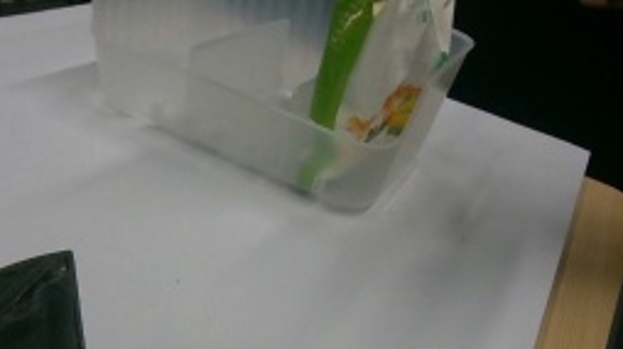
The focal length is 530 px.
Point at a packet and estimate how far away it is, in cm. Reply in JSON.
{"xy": [391, 35], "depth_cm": 30.2}
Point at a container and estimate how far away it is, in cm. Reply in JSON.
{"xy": [185, 13], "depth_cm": 43.1}
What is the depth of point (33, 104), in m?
0.364
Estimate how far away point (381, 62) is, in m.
0.309
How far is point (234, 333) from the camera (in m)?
0.239
